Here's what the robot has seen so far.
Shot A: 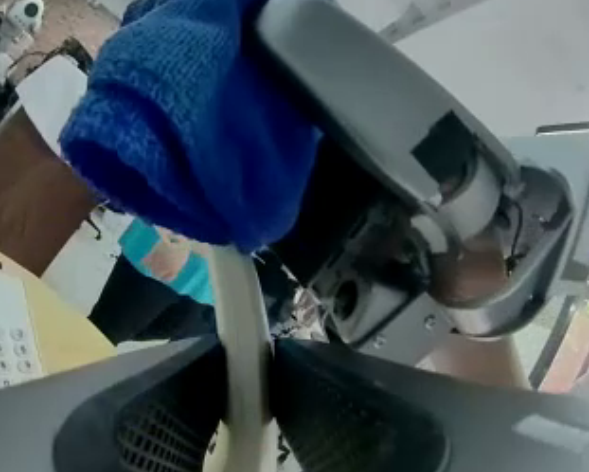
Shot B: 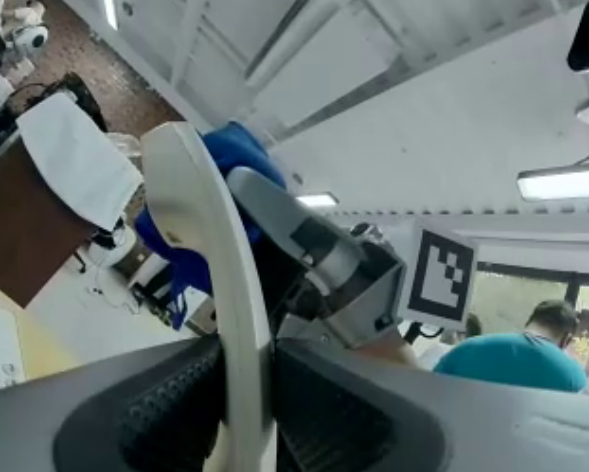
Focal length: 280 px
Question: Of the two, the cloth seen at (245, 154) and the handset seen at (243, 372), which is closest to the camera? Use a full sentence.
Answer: Of the handset seen at (243, 372) and the cloth seen at (245, 154), the one nearer the lens is the handset.

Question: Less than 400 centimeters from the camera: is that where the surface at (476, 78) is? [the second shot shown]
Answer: yes

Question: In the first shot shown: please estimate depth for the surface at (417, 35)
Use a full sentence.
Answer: The distance from the camera to the surface at (417, 35) is 166.5 centimeters.

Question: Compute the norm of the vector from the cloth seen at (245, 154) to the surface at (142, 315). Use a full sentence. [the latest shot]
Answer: In the real scene, the cloth seen at (245, 154) and the surface at (142, 315) are separated by 356.4 centimeters, point to point.

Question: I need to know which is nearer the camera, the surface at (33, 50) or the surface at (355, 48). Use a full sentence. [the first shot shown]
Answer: Of the surface at (33, 50) and the surface at (355, 48), nearest the camera position is the surface at (355, 48).

